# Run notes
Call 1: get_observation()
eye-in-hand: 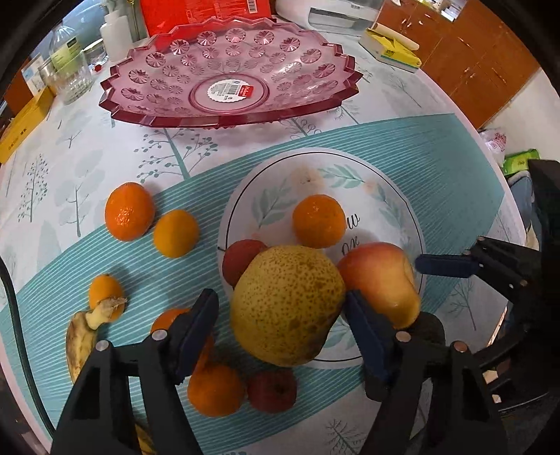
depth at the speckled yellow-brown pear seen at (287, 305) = 0.09m
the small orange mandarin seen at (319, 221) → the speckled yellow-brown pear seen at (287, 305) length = 0.07m
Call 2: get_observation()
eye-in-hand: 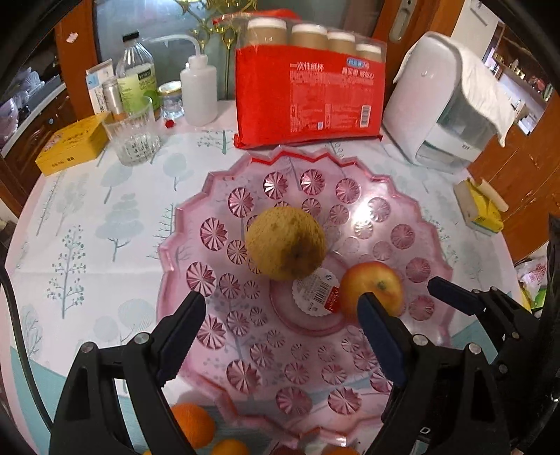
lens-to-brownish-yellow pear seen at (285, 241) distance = 0.16m
